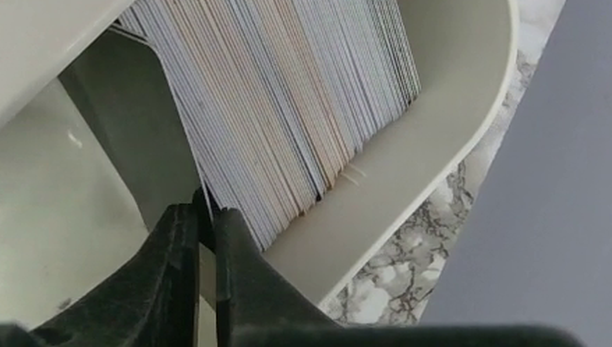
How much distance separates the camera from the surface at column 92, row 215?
20.0cm
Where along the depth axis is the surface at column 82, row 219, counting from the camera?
19.8cm
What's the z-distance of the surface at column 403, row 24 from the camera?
18.5cm
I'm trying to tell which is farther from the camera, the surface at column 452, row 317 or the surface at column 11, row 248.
the surface at column 452, row 317
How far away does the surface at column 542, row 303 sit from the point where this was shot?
34.0cm
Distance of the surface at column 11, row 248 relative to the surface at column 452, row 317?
25.3cm
